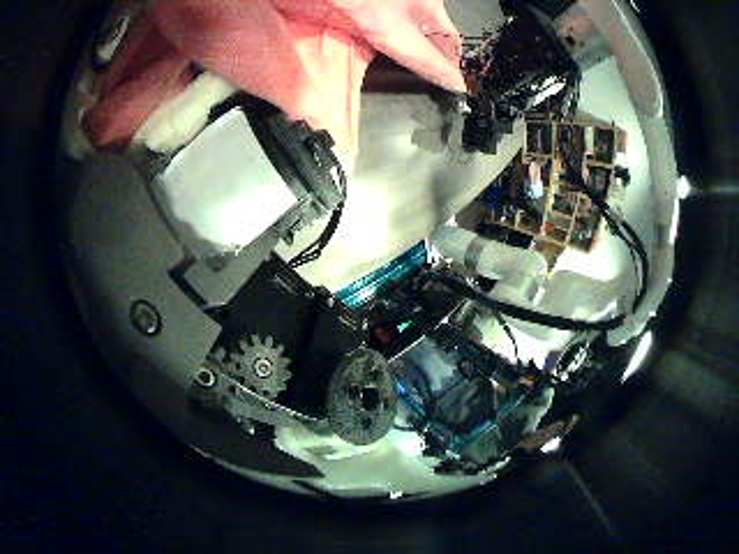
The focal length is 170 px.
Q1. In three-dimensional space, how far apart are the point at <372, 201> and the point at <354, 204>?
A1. 1.2 inches.

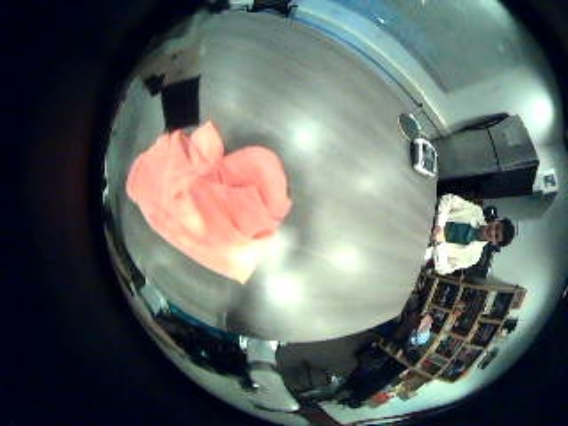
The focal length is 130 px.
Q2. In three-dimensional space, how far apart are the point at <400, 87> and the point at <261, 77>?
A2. 69.0 inches.

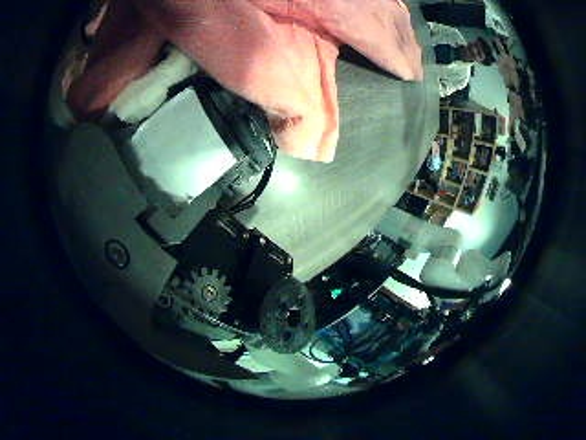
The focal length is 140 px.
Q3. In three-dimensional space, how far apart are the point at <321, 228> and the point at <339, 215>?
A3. 1.1 inches.

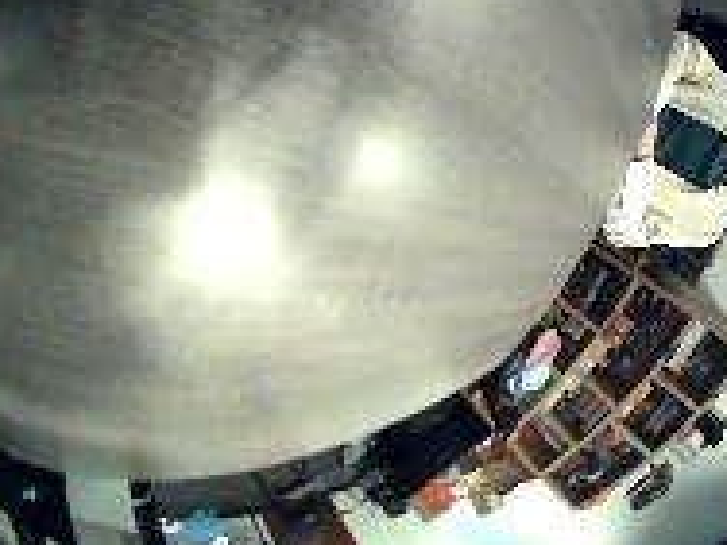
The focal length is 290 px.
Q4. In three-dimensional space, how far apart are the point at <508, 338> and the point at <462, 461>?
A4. 85.0 inches.

